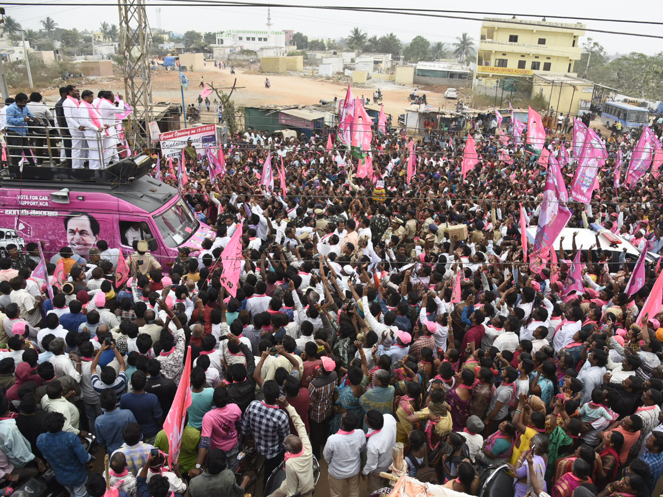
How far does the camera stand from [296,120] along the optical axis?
2755 cm

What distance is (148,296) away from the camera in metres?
6.87

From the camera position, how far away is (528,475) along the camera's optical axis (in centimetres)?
421

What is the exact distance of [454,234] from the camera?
31.7ft

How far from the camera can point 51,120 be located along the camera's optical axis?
9.92 m

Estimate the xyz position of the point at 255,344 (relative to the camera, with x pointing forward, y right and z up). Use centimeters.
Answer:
(631, -93, -118)

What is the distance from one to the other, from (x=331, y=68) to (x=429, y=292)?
254 ft

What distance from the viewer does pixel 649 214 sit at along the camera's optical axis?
12.2m

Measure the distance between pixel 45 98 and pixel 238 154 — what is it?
36.9 m

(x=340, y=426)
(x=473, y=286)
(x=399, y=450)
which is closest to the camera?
(x=399, y=450)

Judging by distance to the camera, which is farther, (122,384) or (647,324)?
(647,324)

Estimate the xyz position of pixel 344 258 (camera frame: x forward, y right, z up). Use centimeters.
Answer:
(827, 21, -16)

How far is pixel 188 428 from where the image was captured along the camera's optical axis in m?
4.92

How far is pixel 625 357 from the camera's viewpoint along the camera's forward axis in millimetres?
5613

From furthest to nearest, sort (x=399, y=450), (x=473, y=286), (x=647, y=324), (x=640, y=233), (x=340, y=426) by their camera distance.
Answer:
1. (x=640, y=233)
2. (x=473, y=286)
3. (x=647, y=324)
4. (x=340, y=426)
5. (x=399, y=450)

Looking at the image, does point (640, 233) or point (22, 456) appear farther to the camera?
point (640, 233)

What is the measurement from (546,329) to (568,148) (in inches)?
749

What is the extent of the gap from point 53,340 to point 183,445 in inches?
68.6

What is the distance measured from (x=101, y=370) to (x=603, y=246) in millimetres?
8683

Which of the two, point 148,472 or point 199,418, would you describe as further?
point 199,418

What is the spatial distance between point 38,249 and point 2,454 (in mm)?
4561

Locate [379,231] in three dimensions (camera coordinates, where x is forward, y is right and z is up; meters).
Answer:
(10.21, 0.95, 0.33)

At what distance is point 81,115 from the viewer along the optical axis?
29.5 feet
